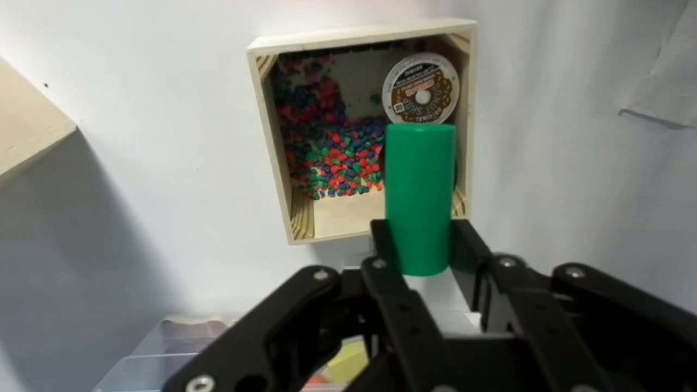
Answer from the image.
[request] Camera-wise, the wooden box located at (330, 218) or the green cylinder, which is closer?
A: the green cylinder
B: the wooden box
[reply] A
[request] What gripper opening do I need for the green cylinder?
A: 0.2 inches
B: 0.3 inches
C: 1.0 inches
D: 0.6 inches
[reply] C
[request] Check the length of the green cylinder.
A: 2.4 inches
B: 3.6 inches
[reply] A
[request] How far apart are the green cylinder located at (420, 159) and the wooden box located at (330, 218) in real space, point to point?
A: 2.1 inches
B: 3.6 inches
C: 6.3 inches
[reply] C
